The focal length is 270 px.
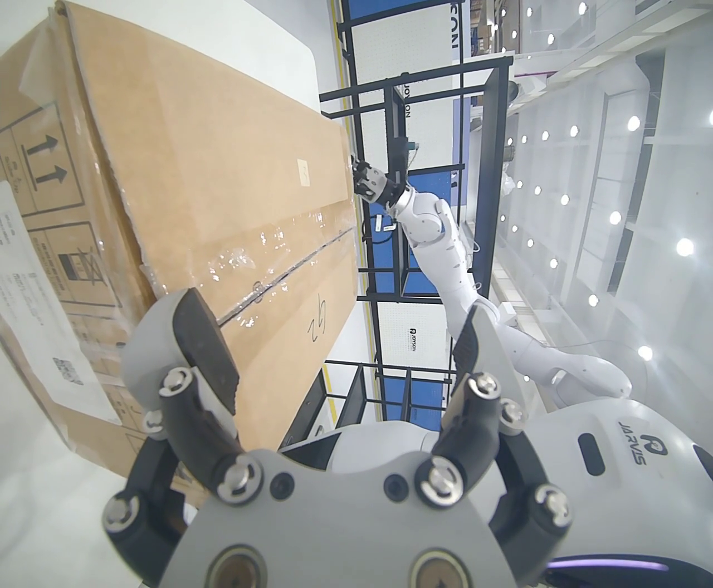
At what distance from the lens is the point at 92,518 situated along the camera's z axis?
0.660ft

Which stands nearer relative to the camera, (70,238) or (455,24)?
(70,238)

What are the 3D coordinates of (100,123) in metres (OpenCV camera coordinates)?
(-0.076, -0.056, 0.078)

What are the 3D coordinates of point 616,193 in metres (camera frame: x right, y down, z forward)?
(3.950, -1.509, 3.524)

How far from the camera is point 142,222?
0.309 ft

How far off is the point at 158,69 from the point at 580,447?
59.5cm

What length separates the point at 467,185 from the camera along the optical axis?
2.789 m

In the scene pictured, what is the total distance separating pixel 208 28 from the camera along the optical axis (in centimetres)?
29.2

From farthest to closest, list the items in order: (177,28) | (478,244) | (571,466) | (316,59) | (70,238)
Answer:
(316,59) → (478,244) → (571,466) → (177,28) → (70,238)

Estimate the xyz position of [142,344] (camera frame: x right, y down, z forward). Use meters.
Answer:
(-0.060, 0.014, 0.079)

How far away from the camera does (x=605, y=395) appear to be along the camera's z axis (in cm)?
48.6

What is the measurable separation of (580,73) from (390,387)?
5.189 m

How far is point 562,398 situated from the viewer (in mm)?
549

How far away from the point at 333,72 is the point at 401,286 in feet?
7.470

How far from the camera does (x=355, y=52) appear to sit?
2.435 meters

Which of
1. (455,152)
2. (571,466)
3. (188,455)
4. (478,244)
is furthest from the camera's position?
(455,152)

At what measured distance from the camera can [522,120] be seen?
4.405m

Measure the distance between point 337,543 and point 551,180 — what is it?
5749 mm

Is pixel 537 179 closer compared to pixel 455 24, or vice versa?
pixel 455 24

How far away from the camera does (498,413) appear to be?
0.243 ft

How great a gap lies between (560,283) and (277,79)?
546.9cm

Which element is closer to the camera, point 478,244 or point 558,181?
point 478,244

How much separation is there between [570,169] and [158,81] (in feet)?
18.260
